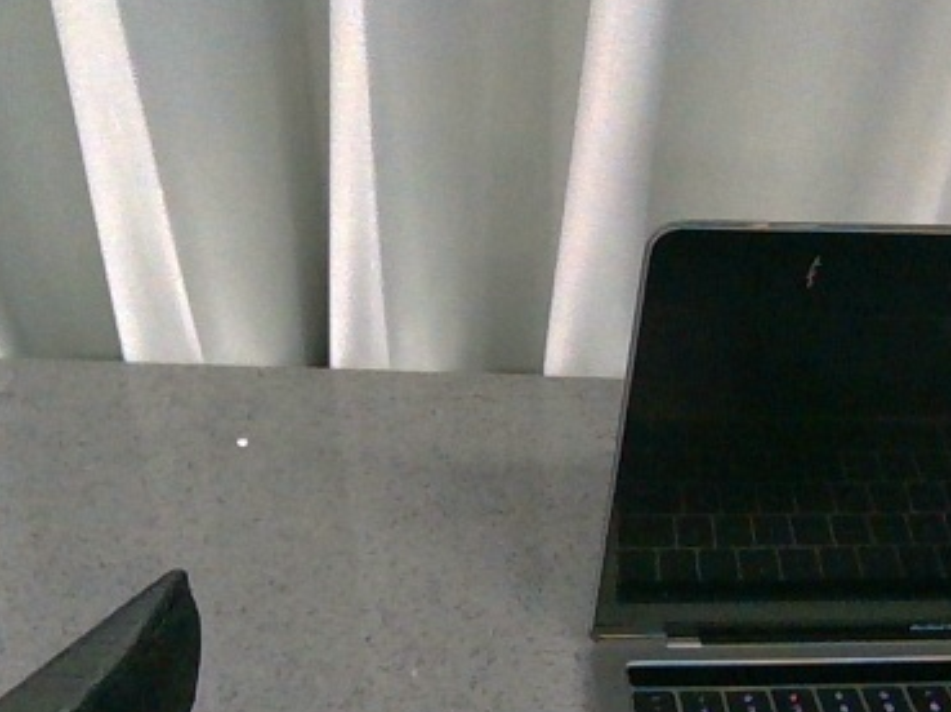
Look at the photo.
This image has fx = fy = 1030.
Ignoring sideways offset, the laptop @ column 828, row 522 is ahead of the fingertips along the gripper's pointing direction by 237mm.
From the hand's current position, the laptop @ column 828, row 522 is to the right.
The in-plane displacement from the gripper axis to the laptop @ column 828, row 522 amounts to 108mm to the right and 169mm down.
